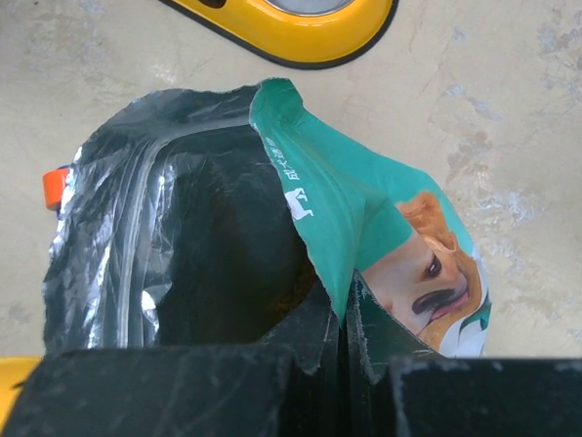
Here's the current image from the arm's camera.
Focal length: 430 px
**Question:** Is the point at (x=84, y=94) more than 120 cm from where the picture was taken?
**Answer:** No.

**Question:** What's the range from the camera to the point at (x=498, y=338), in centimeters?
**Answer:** About 44.0 cm.

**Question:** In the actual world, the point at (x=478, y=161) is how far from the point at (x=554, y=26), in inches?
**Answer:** About 7.8 in.

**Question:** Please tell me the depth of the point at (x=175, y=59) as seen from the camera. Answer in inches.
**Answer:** About 20.0 in.

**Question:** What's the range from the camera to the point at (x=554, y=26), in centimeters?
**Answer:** About 47.9 cm.

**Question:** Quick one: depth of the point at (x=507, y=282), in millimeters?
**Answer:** About 447 mm.

